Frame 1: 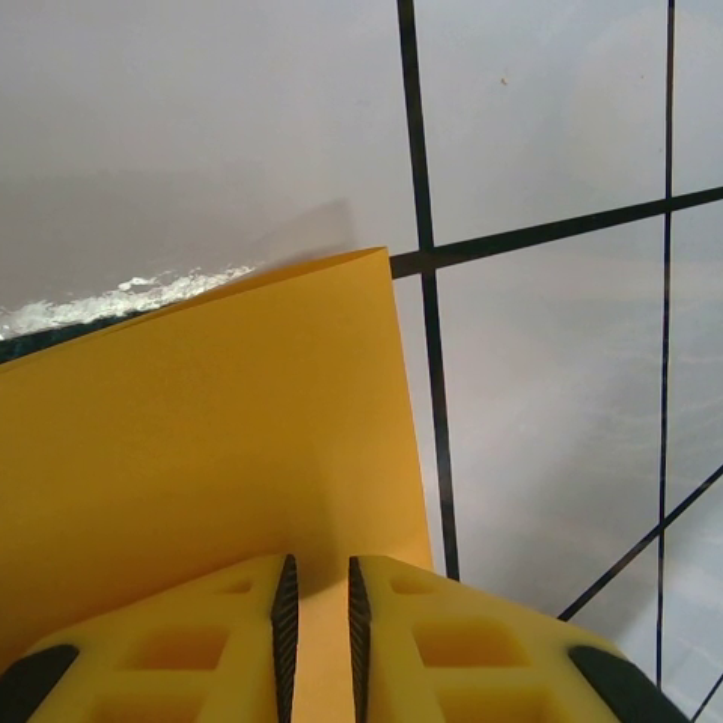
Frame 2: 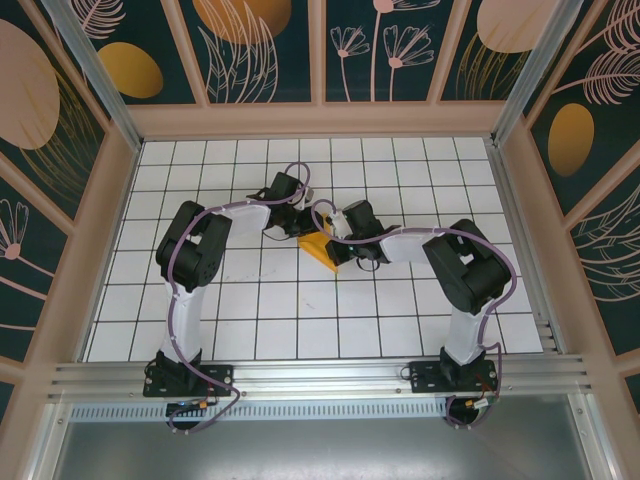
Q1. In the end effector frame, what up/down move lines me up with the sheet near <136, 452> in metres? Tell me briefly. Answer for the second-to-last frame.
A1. You need 0.029m up.

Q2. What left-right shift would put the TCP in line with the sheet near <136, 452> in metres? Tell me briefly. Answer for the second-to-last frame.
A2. Close to 0.024m to the left.

